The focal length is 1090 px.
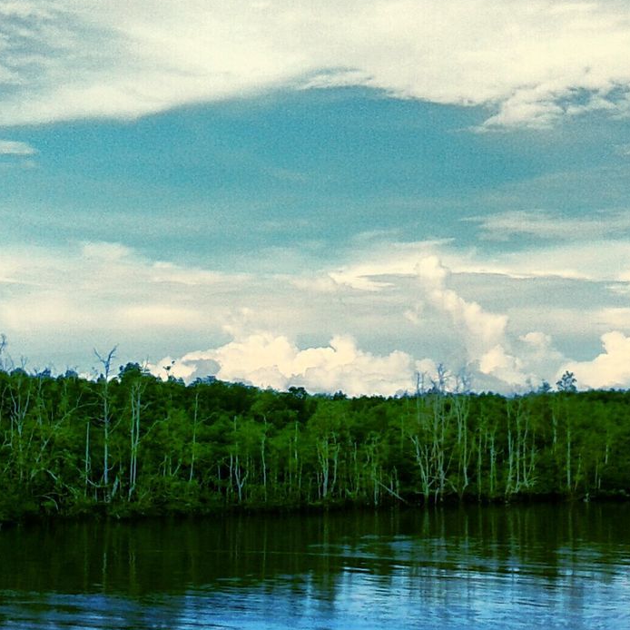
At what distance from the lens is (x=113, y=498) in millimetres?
72528

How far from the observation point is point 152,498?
242 feet

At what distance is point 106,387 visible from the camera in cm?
7680

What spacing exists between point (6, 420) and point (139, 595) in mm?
44274

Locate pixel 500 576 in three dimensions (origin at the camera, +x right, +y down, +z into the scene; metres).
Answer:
(6.68, 9.43, 38.74)

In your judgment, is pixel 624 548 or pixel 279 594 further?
pixel 624 548

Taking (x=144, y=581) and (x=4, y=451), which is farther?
(x=4, y=451)

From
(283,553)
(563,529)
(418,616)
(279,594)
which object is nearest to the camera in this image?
(418,616)

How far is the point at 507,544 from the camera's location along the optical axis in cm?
5336

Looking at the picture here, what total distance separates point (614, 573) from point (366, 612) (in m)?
13.3

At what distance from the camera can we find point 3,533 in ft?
198

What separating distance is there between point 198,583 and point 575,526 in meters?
34.9

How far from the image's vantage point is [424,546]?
53314 mm

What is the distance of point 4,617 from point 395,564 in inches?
759

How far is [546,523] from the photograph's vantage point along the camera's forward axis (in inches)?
2704

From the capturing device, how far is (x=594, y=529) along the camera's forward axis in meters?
62.9

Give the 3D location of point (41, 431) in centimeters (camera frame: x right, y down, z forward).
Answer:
(-1716, 736, 6899)

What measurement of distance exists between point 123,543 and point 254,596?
22.2 m

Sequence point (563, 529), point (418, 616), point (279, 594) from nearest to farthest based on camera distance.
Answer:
point (418, 616) < point (279, 594) < point (563, 529)

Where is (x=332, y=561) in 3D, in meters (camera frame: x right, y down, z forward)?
(0.76, 10.40, 45.70)

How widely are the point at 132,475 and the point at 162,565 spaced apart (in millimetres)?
29623

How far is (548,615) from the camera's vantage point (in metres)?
28.9

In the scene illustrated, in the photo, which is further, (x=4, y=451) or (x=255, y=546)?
(x=4, y=451)
